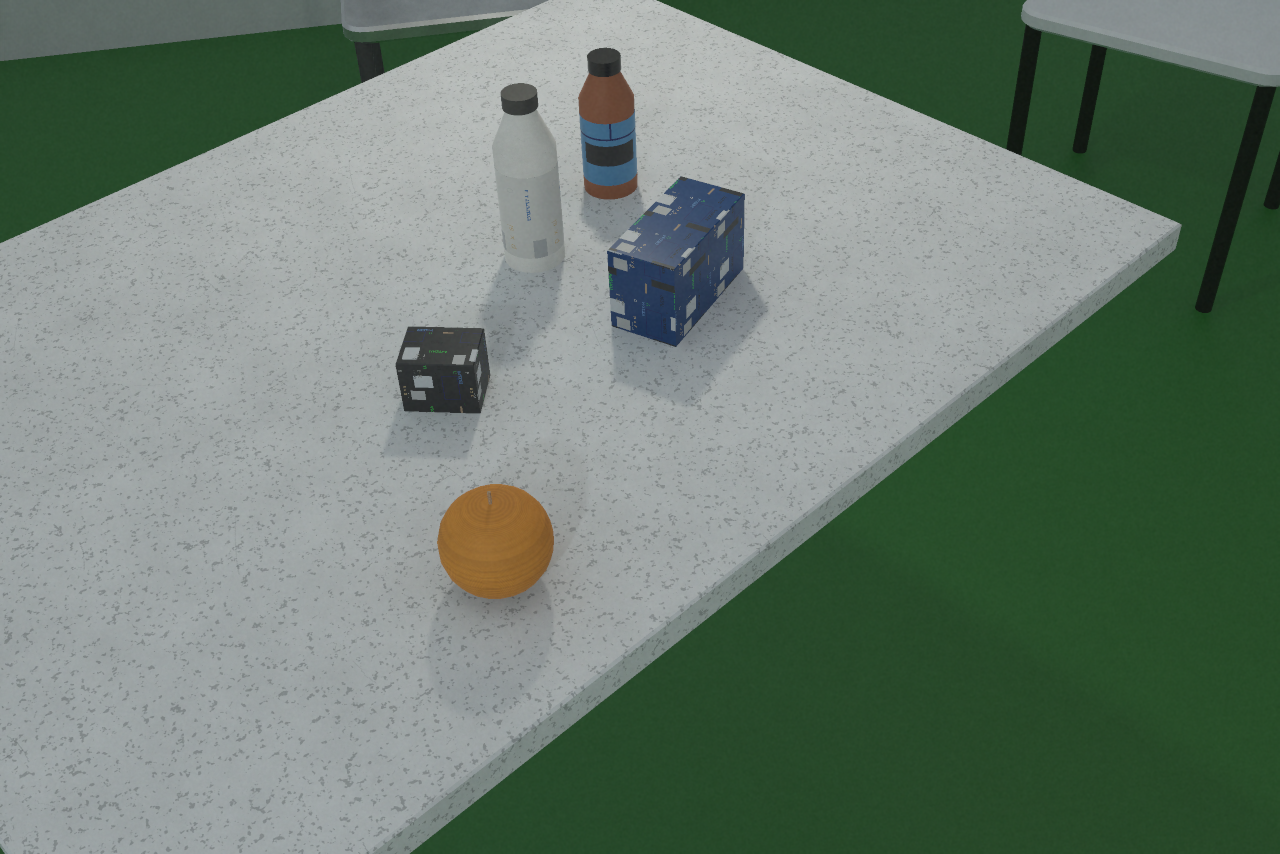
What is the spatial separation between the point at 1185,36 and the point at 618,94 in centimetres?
135.5

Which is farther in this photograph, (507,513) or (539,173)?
(539,173)

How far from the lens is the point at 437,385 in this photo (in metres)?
1.101

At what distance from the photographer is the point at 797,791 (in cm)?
178.7

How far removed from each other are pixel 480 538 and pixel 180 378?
37.5 centimetres

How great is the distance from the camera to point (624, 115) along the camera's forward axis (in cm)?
128.6

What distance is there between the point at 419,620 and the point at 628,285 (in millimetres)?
340

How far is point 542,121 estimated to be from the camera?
118.5cm

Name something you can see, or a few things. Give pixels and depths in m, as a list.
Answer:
- box (676, 260): 1.128 m

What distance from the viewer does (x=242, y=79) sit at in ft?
10.564

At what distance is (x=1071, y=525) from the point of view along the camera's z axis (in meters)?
2.110

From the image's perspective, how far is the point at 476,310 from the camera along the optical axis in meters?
1.218

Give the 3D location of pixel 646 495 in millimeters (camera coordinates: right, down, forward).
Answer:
(5, 50, 1044)

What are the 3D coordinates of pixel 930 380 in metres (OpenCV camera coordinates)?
(0.229, -0.037, 1.129)

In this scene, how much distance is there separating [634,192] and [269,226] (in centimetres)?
34.0

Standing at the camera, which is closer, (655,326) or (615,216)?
(655,326)

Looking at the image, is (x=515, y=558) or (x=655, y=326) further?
(x=655, y=326)

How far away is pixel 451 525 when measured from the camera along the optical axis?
0.940 metres
